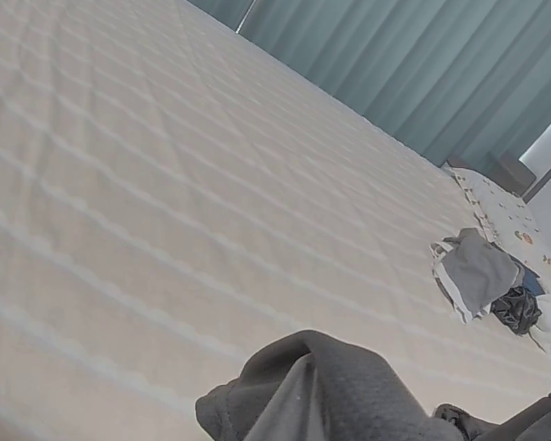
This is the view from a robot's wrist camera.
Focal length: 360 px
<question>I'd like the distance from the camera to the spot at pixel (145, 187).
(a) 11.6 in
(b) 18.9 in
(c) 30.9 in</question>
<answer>b</answer>
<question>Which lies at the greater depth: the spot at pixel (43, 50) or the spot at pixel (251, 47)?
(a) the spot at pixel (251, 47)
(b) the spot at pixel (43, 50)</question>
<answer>a</answer>
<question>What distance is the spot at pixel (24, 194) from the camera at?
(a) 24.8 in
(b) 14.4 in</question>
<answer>b</answer>
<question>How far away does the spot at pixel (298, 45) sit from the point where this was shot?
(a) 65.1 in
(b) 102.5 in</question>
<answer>a</answer>
